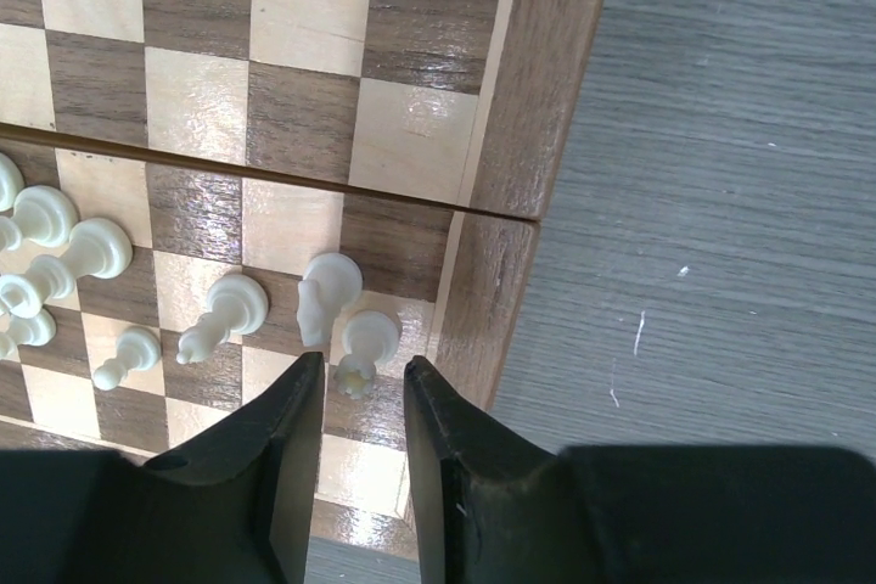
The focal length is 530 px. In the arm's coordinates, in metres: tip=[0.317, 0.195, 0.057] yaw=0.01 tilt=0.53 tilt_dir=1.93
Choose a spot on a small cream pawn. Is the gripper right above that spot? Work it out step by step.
Small cream pawn: pixel (139, 352)
Spot straight below the gripper: (360, 362)
Offset right in the image: about -0.080 m
Offset up in the image: about -0.011 m
Image right, in the arm's axes = (cos(yaw), sin(yaw)) = (cos(0.01), sin(0.01)) = (1.000, 0.010)
Image up, in the arm's axes = (-sin(yaw), cos(yaw)) = (-0.010, 1.000)
Move = offset right * image right + offset up * image up = -0.080 * (1.000, 0.010) + (-0.011) * (-0.010, 1.000) = (-0.080, -0.012) m
Goal = tip + move = (0.317, 0.195) + (-0.080, -0.012) = (0.237, 0.183) m
Length of the move = sqrt((-0.080)^2 + (-0.012)^2) = 0.081 m
Lined up (within 0.02 m)? 0.081 >= 0.02, so no
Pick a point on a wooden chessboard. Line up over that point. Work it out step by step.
Wooden chessboard: pixel (393, 96)
Spot straight below the gripper: (360, 362)
Offset right in the image: about 0.007 m
Offset up in the image: about 0.070 m
Image right, in the arm's axes = (cos(yaw), sin(yaw)) = (cos(0.01), sin(0.01)) = (1.000, 0.010)
Image up, in the arm's axes = (-sin(yaw), cos(yaw)) = (-0.010, 1.000)
Move = offset right * image right + offset up * image up = 0.007 * (1.000, 0.010) + 0.070 * (-0.010, 1.000) = (0.006, 0.070) m
Goal = tip + move = (0.317, 0.195) + (0.006, 0.070) = (0.323, 0.265) m
Length of the move = sqrt(0.006^2 + 0.070^2) = 0.070 m
Lined up before the move (within 0.02 m)? 0.070 >= 0.02, so no
